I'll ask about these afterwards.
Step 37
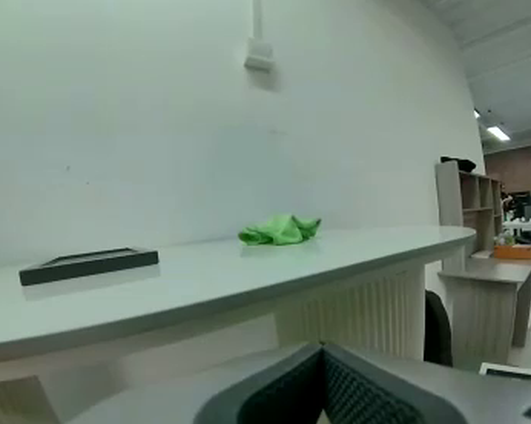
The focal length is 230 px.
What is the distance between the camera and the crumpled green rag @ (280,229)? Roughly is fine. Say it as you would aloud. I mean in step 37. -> Thirty-five centimetres.
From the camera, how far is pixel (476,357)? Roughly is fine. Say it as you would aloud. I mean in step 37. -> Seventy-seven centimetres.
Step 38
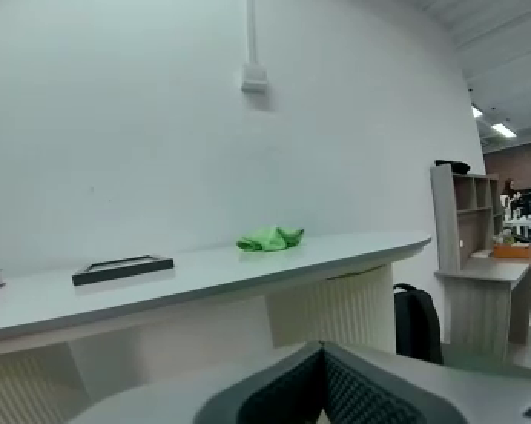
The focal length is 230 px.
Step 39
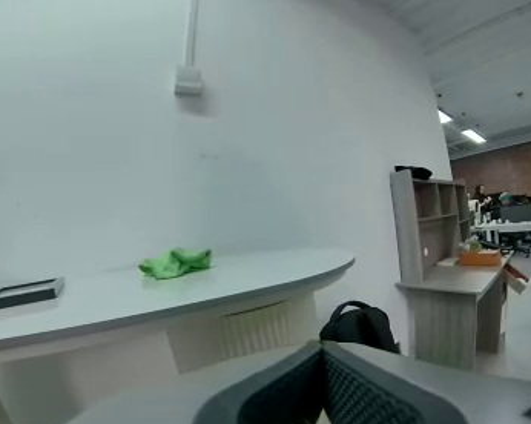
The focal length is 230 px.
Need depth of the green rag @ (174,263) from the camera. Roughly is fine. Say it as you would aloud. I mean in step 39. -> Thirty-eight centimetres.
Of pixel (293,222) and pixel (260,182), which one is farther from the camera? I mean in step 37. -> Pixel (260,182).
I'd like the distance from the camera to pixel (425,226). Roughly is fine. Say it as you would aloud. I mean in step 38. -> One hundred two centimetres.
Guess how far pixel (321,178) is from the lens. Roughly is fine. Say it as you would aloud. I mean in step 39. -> Ninety-one centimetres.
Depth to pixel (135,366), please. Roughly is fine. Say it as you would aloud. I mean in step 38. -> Fifty-nine centimetres.
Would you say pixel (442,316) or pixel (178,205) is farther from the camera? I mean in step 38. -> Pixel (442,316).
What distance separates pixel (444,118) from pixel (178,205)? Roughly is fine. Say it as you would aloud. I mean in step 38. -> One hundred sixty-two centimetres.
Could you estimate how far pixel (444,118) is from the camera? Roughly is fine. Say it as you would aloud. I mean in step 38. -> One hundred twenty centimetres.
